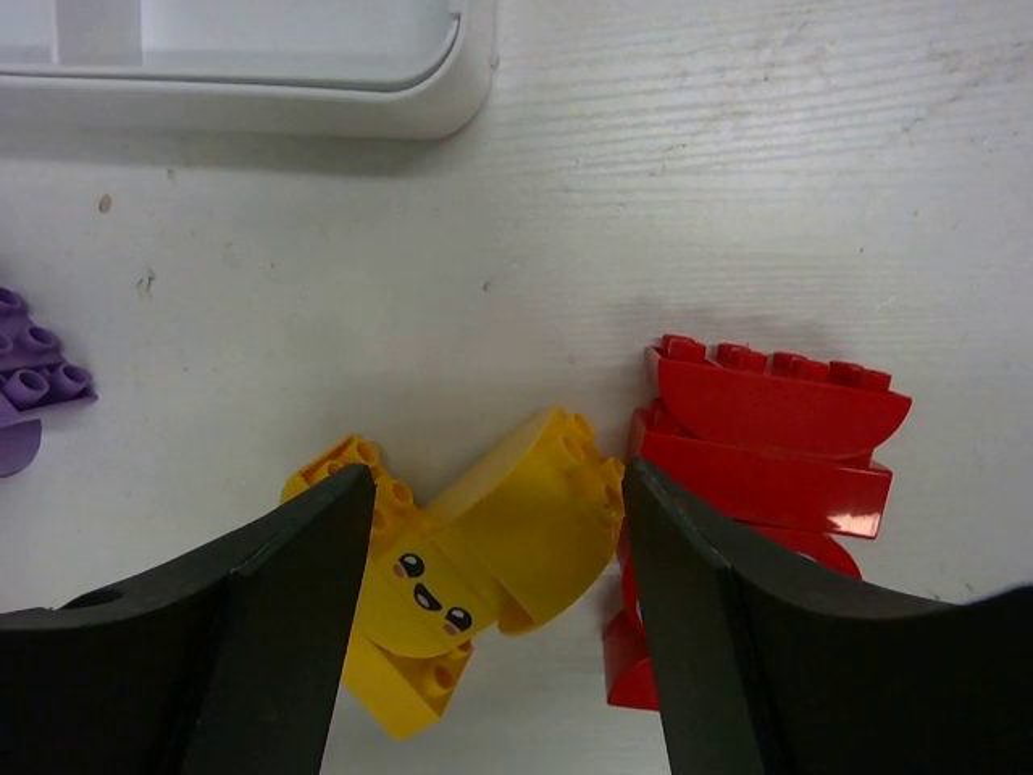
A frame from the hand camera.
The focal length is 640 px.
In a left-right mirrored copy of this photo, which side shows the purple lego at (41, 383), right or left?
right

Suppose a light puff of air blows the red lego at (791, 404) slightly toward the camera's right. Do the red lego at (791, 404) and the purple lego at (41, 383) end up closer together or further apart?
further apart

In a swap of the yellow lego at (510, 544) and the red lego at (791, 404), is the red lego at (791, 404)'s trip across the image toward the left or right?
left

